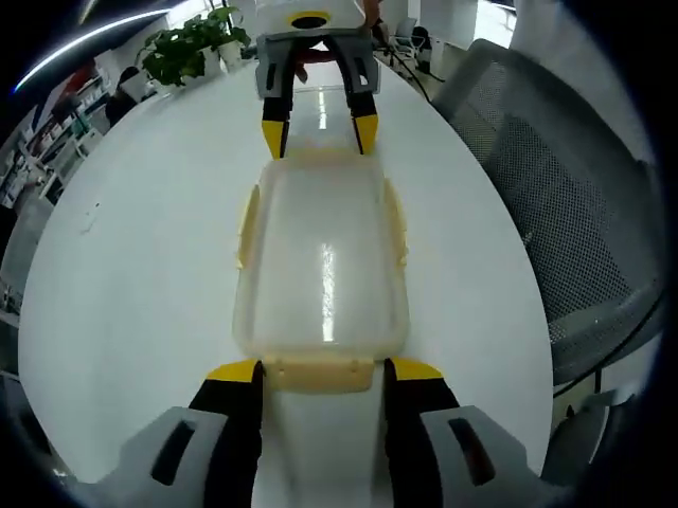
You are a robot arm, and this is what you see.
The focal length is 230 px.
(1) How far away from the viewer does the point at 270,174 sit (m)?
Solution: 0.193 m.
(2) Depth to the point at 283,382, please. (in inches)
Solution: 4.2 in.
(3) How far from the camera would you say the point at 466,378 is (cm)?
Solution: 11.2 cm.
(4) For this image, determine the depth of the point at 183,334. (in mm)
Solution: 134 mm.
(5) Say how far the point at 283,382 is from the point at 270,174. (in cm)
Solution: 17.1 cm.
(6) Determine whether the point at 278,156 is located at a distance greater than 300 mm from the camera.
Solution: No.
